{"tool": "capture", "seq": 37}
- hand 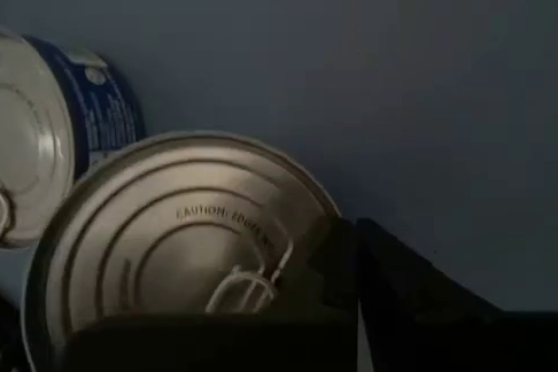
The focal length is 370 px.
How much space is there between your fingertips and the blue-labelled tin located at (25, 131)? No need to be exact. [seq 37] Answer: Approx. 129 mm
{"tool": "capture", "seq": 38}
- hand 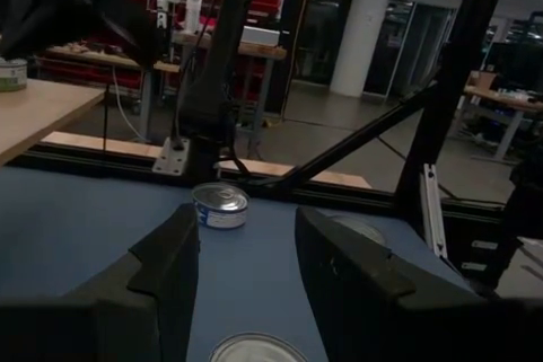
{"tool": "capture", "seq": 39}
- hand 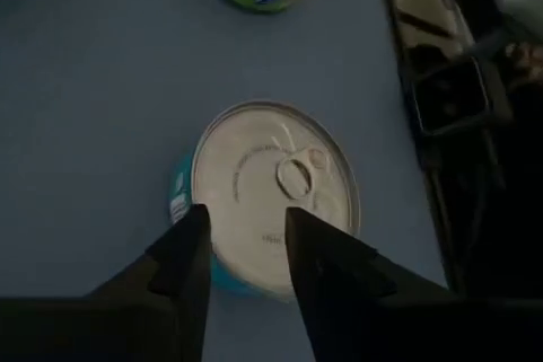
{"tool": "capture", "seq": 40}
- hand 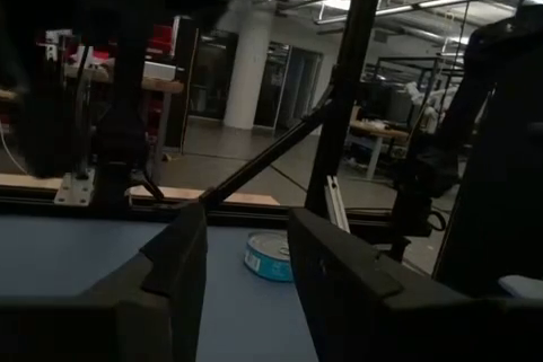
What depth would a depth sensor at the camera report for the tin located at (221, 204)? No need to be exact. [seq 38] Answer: Approx. 518 mm
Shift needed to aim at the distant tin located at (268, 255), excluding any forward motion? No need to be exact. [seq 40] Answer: Right 52 mm, down 220 mm
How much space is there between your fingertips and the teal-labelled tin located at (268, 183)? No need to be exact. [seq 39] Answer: Approx. 55 mm
